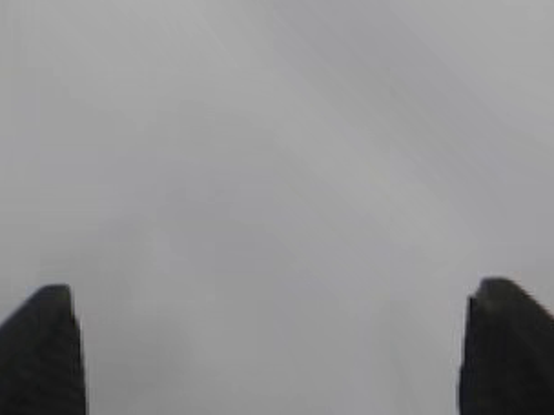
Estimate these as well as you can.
the surface at (6, 295) camera depth: 12 in
the surface at (549, 293) depth estimate: 12 in
camera-to-surface at (175, 148) distance: 12 in
the surface at (350, 95) range from camera: 12 in
